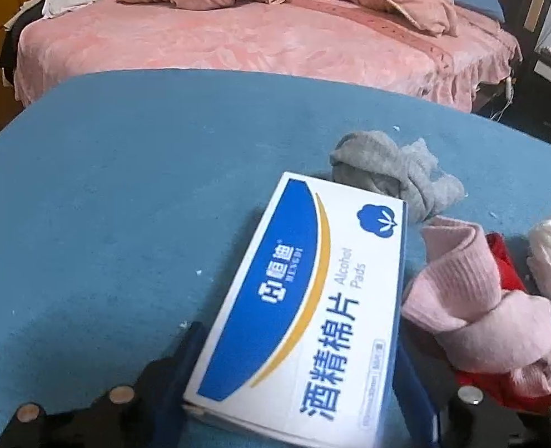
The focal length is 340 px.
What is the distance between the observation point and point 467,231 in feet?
0.346

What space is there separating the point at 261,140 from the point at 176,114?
0.245 ft

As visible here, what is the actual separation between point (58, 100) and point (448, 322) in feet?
1.185

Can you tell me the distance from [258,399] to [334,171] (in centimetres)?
11.2

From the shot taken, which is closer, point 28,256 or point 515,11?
point 28,256

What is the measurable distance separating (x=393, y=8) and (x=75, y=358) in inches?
40.68

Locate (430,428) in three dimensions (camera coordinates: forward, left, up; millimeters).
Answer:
(62, -35, -46)

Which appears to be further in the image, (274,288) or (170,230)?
(170,230)

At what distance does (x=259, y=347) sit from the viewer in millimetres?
91

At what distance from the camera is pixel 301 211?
125 mm

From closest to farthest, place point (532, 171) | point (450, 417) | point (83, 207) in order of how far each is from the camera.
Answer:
point (450, 417) → point (83, 207) → point (532, 171)

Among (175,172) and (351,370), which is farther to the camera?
(175,172)

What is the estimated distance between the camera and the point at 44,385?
104 mm

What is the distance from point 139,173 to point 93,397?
130mm

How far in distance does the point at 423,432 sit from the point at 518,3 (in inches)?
84.28

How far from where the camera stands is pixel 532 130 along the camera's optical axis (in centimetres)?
133.0

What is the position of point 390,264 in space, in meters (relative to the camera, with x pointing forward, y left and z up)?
(0.109, -0.038, -0.013)

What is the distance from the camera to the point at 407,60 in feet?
1.905

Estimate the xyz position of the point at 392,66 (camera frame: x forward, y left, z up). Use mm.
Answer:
(542, -203, 285)

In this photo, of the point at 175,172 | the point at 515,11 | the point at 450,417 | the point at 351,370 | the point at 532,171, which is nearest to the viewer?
the point at 450,417

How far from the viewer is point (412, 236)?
0.169 meters

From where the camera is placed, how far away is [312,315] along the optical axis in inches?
3.84

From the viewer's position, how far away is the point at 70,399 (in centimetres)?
10.2
